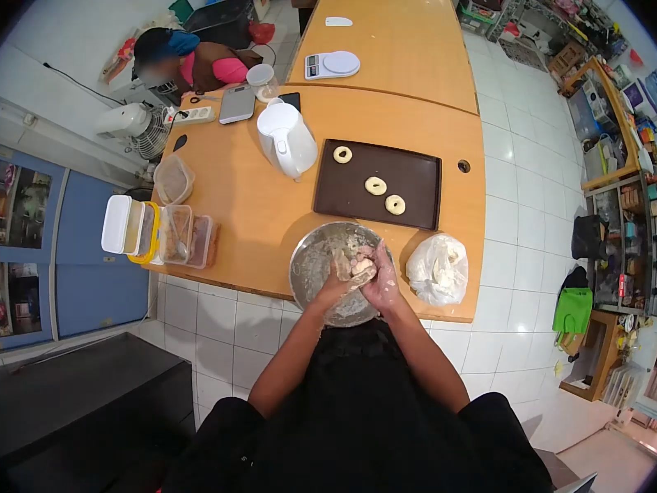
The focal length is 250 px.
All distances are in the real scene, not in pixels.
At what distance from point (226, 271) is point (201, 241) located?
0.15 metres

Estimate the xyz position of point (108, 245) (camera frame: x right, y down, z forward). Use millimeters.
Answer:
(-579, -10, 479)

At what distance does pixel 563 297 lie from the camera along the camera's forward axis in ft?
3.91

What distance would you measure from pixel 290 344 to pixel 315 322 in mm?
63

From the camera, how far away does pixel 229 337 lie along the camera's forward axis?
144.5 centimetres

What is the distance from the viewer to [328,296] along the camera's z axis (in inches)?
18.81

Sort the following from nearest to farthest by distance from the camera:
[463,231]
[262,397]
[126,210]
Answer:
[262,397] < [126,210] < [463,231]

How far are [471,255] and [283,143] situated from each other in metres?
0.62

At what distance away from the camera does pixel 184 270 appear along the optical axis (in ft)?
2.54

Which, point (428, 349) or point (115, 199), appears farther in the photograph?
point (115, 199)

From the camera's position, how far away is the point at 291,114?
54.8 cm

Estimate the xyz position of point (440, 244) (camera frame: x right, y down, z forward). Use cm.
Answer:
(29.6, -0.8, 62.5)

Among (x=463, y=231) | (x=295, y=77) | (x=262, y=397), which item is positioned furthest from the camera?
(x=295, y=77)

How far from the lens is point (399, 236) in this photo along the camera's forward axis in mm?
726

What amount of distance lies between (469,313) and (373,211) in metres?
0.44

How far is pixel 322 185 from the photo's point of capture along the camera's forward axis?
2.458 ft

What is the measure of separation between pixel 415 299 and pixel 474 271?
0.699 ft

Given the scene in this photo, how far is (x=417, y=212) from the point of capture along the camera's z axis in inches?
27.95

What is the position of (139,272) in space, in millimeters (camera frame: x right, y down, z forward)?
(-1297, 163, 1370)

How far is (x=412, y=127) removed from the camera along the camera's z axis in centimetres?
73.6

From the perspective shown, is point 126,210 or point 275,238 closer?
point 126,210

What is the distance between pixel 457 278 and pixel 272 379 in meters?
0.58
